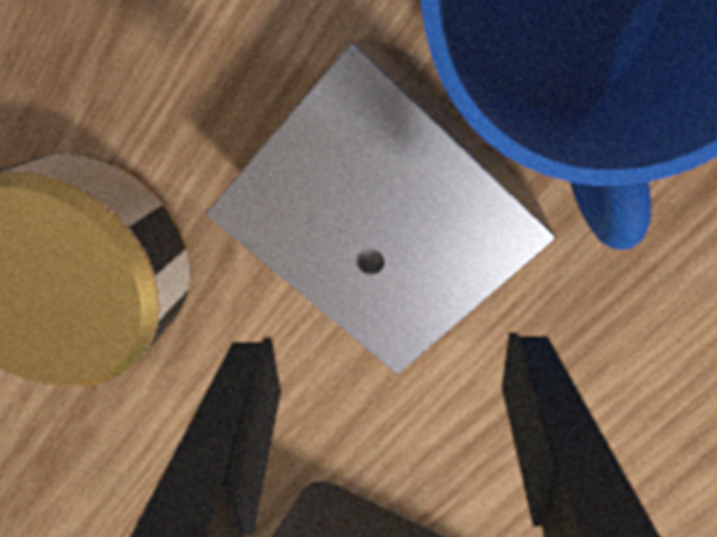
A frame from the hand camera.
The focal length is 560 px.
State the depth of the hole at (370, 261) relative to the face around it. 0.3 inches
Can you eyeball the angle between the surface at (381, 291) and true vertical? 90 degrees
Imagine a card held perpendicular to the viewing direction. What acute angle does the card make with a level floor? 26 degrees
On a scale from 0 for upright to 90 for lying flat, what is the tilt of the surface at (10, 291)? 90 degrees
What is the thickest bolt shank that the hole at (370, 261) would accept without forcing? 0.4 inches
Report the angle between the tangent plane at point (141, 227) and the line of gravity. 0 degrees
